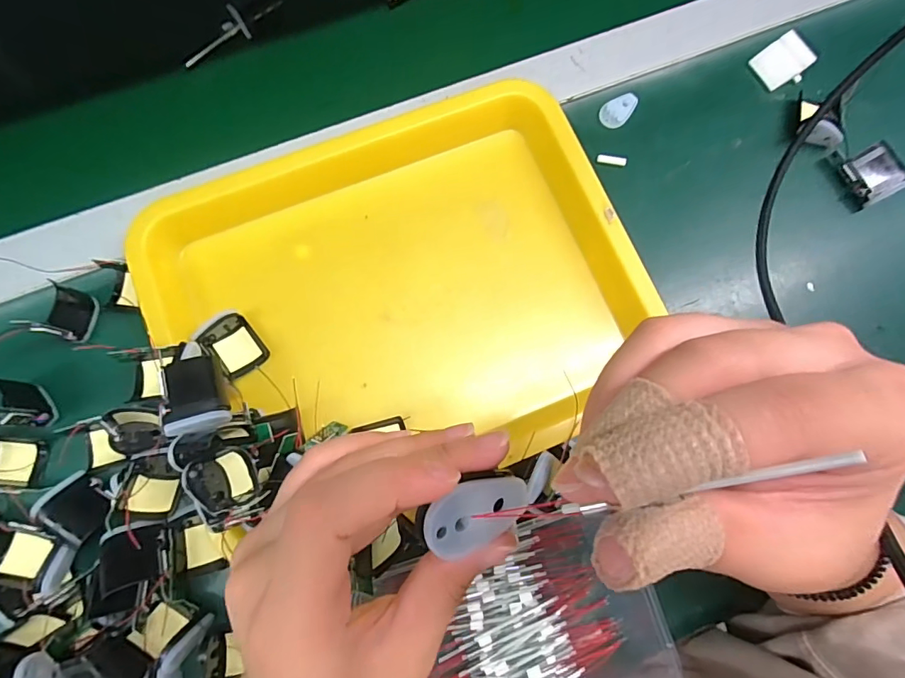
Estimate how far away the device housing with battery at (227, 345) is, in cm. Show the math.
Edge pixels: (210, 320), (253, 369)
Actual size ≈ 4.6 cm
Apparent size = √((253 - 210)² + (369 - 320)²) = 65 px
Focal length ≈ 470 px
Distance = focal length × actual size / apparent size = 470 × 4.6 / 65 = 33.3 cm
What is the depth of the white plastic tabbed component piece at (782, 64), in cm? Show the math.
Edge pixels: (760, 81), (807, 44)
Actual size ≈ 5.0 cm
Apparent size = √((807 - 760)² + (81 - 44)²) = 60 px
Distance = focal length × actual size / apparent size = 470 × 5.0 / 60 = 39.2 cm
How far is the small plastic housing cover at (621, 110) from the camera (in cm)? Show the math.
Edge pixels: (598, 119), (638, 99)
Actual size ≈ 3.7 cm
Apparent size = √((638 - 598)² + (119 - 99)²) = 45 px
Distance = focal length × actual size / apparent size = 470 × 3.7 / 45 = 38.6 cm
